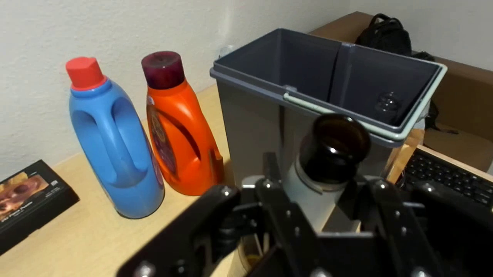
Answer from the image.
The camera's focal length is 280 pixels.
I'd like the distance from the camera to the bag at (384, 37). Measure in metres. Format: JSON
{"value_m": 1.111}
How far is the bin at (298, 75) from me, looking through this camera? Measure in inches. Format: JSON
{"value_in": 16.6}
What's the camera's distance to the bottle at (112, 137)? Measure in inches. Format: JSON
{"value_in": 18.6}
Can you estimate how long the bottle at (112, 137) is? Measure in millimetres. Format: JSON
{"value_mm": 322}
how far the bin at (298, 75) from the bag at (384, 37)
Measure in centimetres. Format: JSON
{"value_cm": 88.2}
